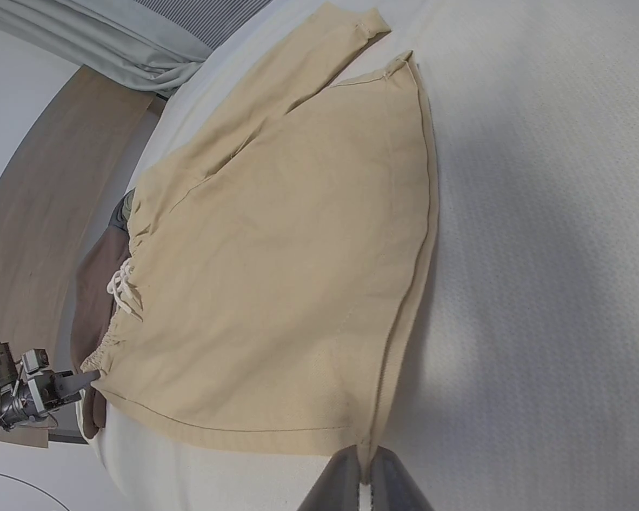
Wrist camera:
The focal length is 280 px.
| nearer to lens (the spot at pixel (519,490) / the spot at pixel (246,231)) | the spot at pixel (519,490) |
| depth margin the spot at pixel (248,382) over the spot at pixel (414,442) | 6.3 cm |
| depth of the spot at pixel (261,296) | 16.9 cm |
| the spot at pixel (305,418) distance from viewpoint | 11.2 cm |
| camera depth of the spot at pixel (407,257) | 11.1 cm |
| line length the spot at pixel (246,231) to the spot at pixel (407,257) | 13.2 cm |
